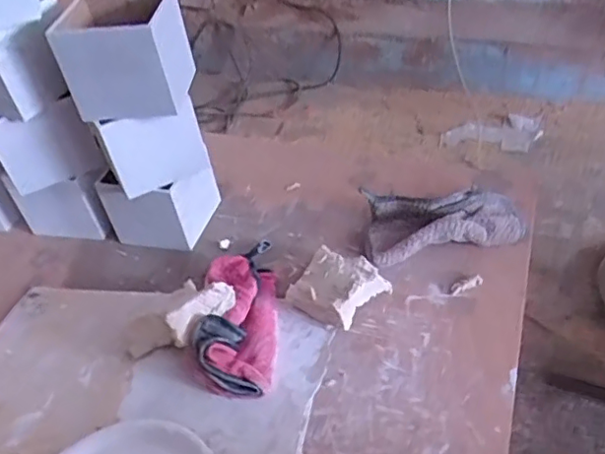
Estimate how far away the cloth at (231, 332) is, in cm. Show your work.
Opposite edges: (260, 242), (260, 397)
Real size ≈ 18.6 cm
Apparent size = 397 - 242 = 155 px
Focal length ≈ 580 px
Distance = focal length × real size / apparent size = 580 × 18.6 / 155 = 69.6 cm
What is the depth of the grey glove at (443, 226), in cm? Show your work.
Opposite edges: (363, 243), (527, 229)
Real size ≈ 22.7 cm
Apparent size = √((527 - 363)² + (243 - 229)²) = 165 px
Distance = focal length × real size / apparent size = 580 × 22.7 / 165 = 79.8 cm
